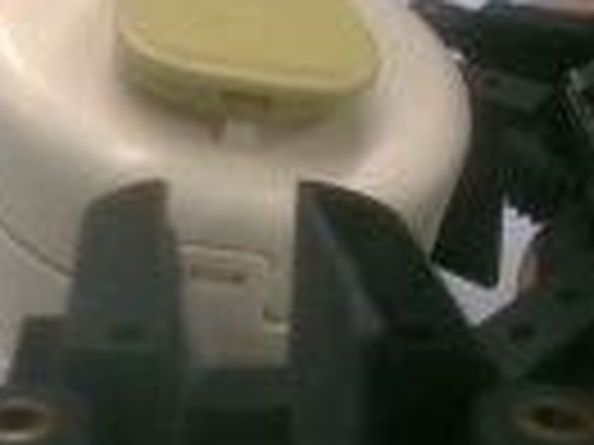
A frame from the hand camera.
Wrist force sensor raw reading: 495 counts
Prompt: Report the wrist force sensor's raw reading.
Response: 495 counts

Prompt: How far back from the lens is the spot at (233, 242)?
Response: 116 mm

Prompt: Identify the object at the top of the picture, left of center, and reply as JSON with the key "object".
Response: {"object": "olive-yellow rounded cap-like part"}

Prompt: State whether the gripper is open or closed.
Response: The gripper is open.

Prompt: Could you estimate how far the olive flip lid at (242, 15) is from the camera?
Response: 132 mm

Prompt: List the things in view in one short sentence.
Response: In view are a cream-white rounded device with an olive-yellow top part, two dark gripper jaws, and other dark mechanical parts.

Prompt: Which has the lower depth value, the spot at (569, 206) or the spot at (61, 161)?
Response: the spot at (61, 161)

Prompt: Give me the depth of the spot at (301, 15).
Response: 135 mm

